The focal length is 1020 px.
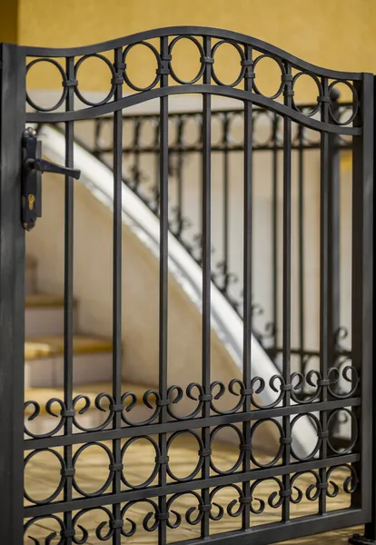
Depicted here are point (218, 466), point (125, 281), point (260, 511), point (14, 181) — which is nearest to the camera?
point (14, 181)

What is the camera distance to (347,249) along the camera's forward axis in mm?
10391

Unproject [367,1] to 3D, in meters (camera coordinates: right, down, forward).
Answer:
(1.31, -1.98, 7.43)

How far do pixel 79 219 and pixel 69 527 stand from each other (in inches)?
143

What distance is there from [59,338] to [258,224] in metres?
4.16

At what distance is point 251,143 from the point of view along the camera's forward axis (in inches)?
155

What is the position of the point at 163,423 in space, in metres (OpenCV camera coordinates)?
(-0.09, 0.54, 3.66)

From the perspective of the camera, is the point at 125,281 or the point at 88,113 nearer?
the point at 88,113

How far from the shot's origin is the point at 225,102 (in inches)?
288

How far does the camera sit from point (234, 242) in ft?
31.6

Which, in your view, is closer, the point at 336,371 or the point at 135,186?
the point at 336,371

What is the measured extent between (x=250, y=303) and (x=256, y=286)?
5.98 meters

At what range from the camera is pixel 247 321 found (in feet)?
12.8

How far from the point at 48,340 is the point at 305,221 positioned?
456cm

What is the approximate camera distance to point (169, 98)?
6.74 m

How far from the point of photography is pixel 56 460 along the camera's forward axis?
5.48 meters

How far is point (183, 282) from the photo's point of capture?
6238 millimetres

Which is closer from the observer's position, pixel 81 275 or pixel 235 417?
pixel 235 417

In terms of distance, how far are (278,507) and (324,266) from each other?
1.06 metres

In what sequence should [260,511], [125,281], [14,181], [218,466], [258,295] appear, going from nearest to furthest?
[14,181]
[260,511]
[218,466]
[125,281]
[258,295]

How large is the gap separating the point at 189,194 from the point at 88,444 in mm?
6221

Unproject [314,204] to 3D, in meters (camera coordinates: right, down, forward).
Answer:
(1.30, -0.69, 10.39)

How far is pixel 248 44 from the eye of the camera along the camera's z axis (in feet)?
12.8
